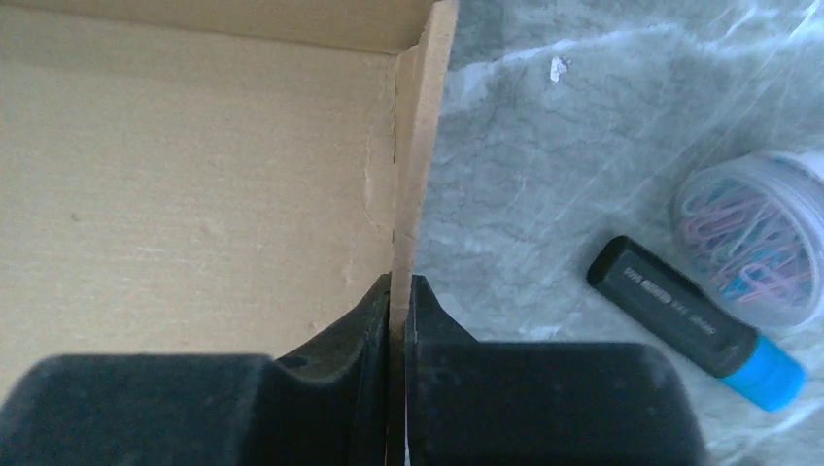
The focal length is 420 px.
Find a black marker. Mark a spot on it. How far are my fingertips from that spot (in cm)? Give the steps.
Where the fingertips would meet: at (403, 284), depth ~ 14.9 cm
Black marker: at (656, 295), depth ~ 16.4 cm
Ahead = object depth - fingertip depth = 16.4 - 14.9 = 1.5 cm
Right of the fingertips ~ 9.8 cm
Down from the fingertips ~ 0.7 cm
Distance = sqrt(ahead**2 + right**2 + down**2) = sqrt(1.5**2 + 9.8**2 + 0.7**2) = 9.9 cm
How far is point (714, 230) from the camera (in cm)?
15.5
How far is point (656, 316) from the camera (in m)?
0.166
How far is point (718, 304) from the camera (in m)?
0.162
